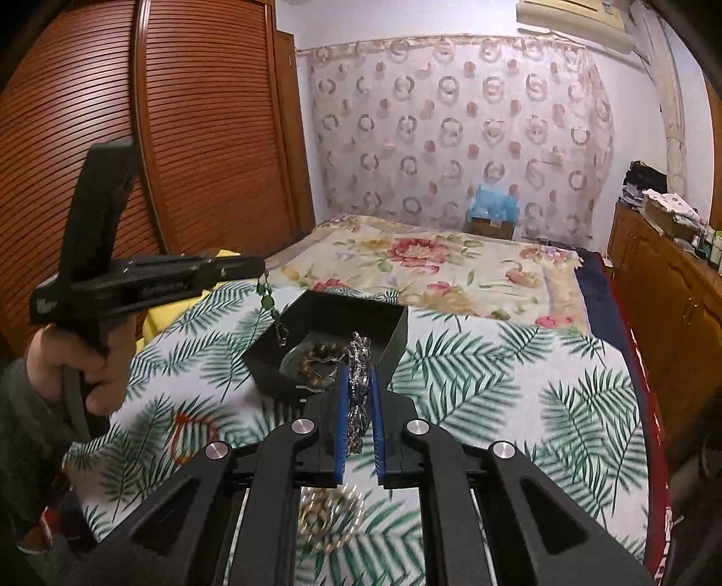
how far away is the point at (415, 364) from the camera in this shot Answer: 295 millimetres
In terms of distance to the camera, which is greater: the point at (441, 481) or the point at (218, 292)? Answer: the point at (218, 292)
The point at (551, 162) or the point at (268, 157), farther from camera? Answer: the point at (551, 162)
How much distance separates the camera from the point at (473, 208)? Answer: 1798 millimetres
